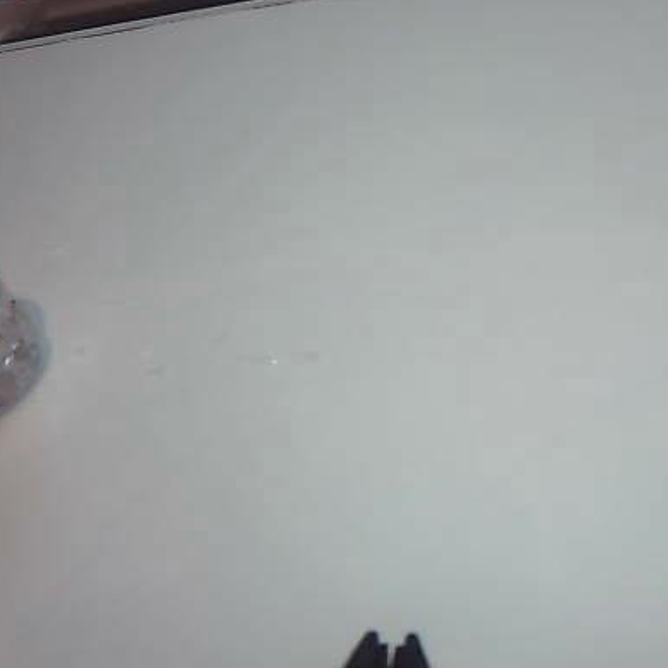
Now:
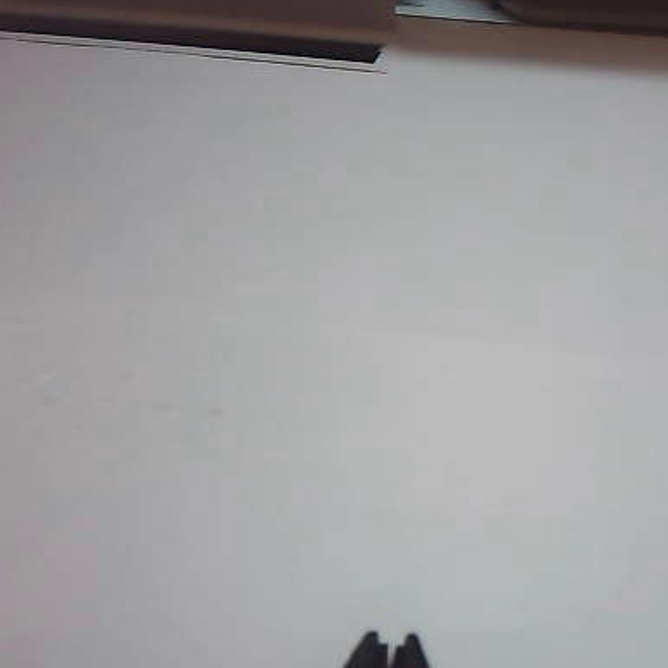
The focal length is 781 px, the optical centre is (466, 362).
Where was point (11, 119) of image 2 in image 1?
[80, 115]
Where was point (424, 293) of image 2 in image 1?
[500, 194]
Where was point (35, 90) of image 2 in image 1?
[98, 82]
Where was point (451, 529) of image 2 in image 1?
[562, 430]
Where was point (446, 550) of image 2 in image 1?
[560, 452]
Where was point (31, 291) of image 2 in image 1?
[122, 273]
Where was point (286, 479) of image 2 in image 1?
[386, 408]
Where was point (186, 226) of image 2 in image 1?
[255, 179]
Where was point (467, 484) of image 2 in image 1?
[573, 381]
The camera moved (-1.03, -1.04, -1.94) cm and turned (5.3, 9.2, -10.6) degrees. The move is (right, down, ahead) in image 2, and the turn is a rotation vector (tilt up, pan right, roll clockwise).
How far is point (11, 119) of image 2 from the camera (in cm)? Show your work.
In image 1: (80, 115)
Lens distortion: small
Corrected for the turn = (80, 115) rotated by (-5.3, -9.2, 10.6) degrees = (-24, 91)
Disparity in x = -24 - 11 = -35 px
Pixels from centre = -24 - 466 = -490 px
Depth = (focal length × move right - pixels from centre × move ahead) / disparity = (781 × (-1.03) - (-490) × (-1.94)) / (-35) = (-804.43 - 950.6) / (-35) = -1755.03 / (-35) = 50.1 cm
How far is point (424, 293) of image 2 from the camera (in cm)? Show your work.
In image 1: (500, 194)
Lens distortion: small
Corrected for the turn = (500, 194) rotated by (-5.3, -9.2, 10.6) degrees = (399, 265)
Disparity in y = 265 - 293 = -28 px
Pixels from centre = 265 - 362 = -97 px
Depth = (focal length × move down - pixels from centre × move ahead) / disparity = (781 × (-1.04) - (-97) × (-1.94)) / (-28) = (-812.24 - 188.18) / (-28) = -1000.42 / (-28) = 35.7 cm
